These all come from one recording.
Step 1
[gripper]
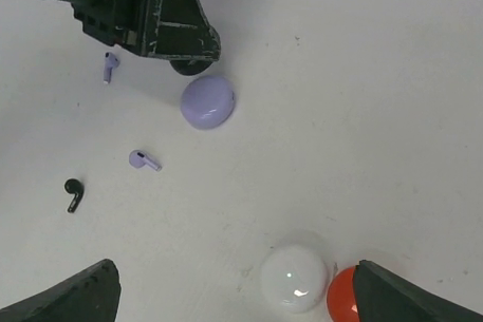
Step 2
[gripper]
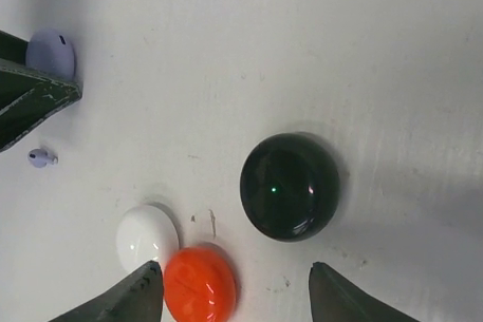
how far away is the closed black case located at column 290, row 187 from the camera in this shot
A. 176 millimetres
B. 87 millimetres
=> A.
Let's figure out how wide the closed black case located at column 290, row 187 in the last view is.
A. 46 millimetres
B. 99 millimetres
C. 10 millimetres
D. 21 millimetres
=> A.
